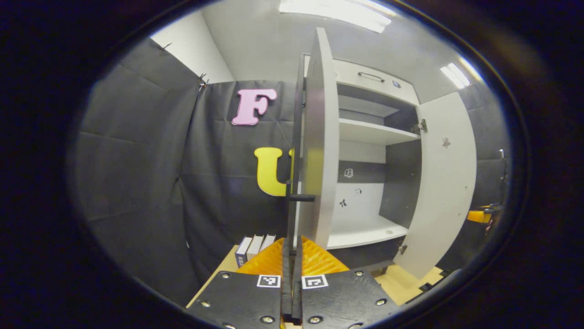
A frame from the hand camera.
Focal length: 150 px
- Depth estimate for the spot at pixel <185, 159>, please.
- Looks like 636 mm.
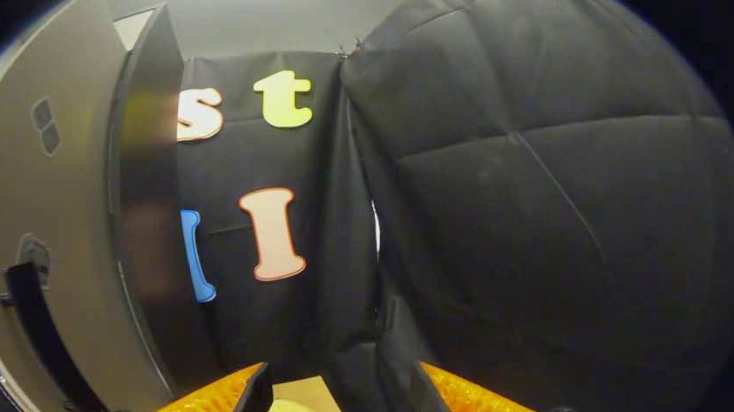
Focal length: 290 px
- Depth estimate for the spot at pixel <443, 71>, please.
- Looks like 481 mm.
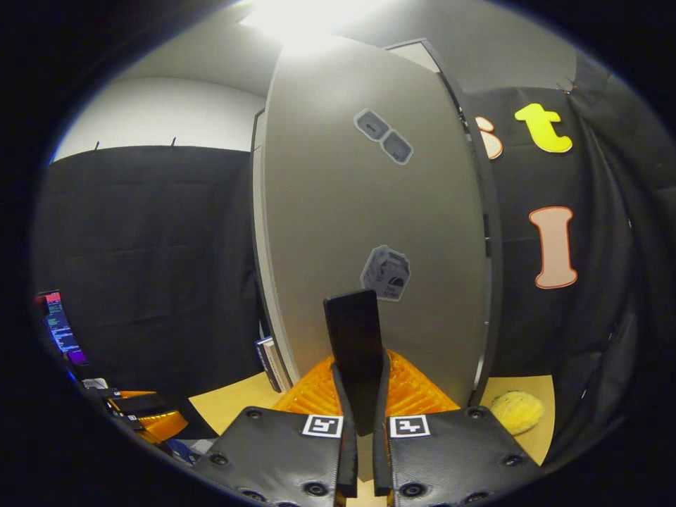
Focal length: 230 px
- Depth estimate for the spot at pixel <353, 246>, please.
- Looks like 148 mm.
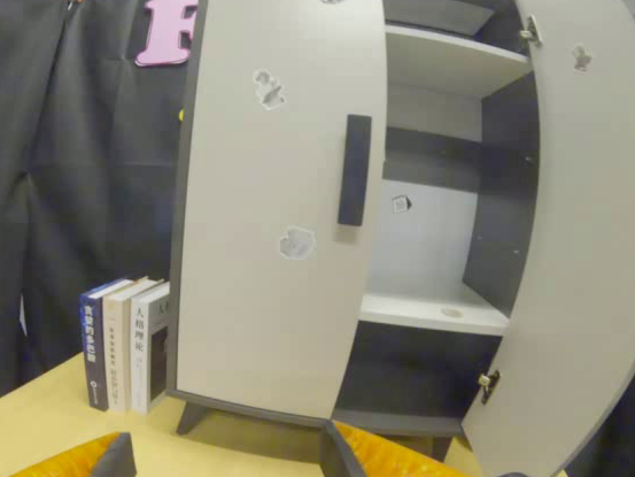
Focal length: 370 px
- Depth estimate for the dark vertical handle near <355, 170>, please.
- Looks like 441 mm.
